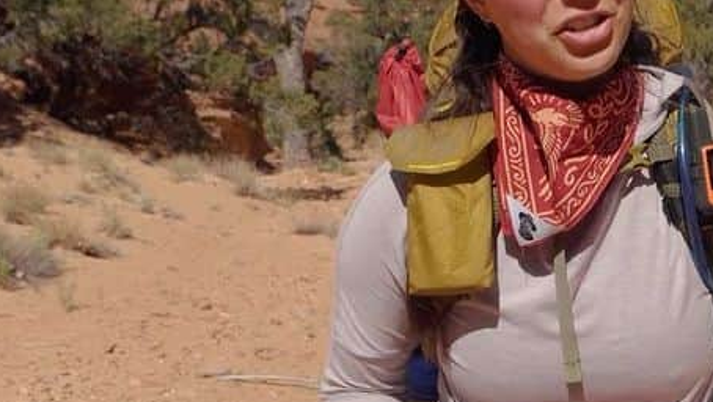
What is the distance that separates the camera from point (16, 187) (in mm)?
9279

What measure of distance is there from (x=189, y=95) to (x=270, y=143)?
8.57ft

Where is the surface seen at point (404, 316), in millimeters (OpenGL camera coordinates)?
(66, -148, -1062)

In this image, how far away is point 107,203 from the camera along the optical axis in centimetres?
969

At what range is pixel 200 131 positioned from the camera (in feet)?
55.7

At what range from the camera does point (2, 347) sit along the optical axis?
5090mm

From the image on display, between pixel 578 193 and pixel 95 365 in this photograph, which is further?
pixel 95 365

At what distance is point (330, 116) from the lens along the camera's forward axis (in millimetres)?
17038

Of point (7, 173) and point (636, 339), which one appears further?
point (7, 173)

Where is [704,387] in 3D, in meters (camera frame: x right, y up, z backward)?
(0.46, -0.25, -1.02)

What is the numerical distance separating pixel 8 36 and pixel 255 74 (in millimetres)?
3978

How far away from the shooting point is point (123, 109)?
17.1 metres

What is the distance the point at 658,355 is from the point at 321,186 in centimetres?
1355

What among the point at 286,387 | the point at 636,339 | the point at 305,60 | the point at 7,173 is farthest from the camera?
the point at 305,60

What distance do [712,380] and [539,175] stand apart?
1.21 ft

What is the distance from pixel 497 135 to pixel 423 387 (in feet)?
1.26

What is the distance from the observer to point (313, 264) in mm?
7780

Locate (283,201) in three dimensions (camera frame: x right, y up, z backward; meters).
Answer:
(-0.95, -0.01, -12.27)

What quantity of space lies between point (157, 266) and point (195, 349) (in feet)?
7.13

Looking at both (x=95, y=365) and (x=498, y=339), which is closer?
(x=498, y=339)

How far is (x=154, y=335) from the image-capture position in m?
5.57

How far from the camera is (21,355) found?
4980 millimetres

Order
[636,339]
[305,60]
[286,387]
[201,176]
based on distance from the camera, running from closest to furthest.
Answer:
[636,339], [286,387], [201,176], [305,60]
